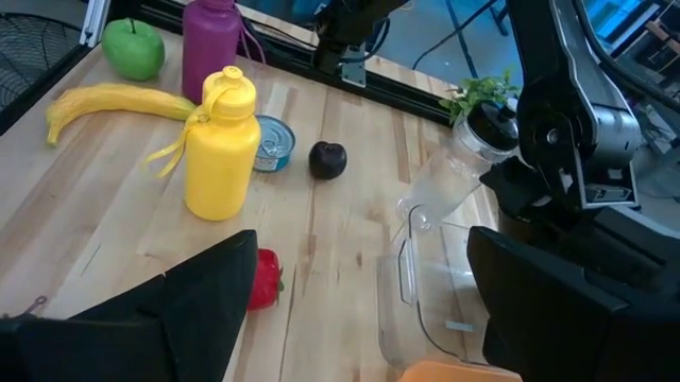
Q: How far back from the lens is the surface at (446, 278) (cm)?
A: 49.4
Q: Let me check the distance from the surface at (273, 145) to the surface at (664, 171). (Unit: cm)
A: 363.9
Q: Can you tell me whether the surface at (261, 109) or the surface at (273, 145) is closer to the camera?
A: surface at (273, 145)
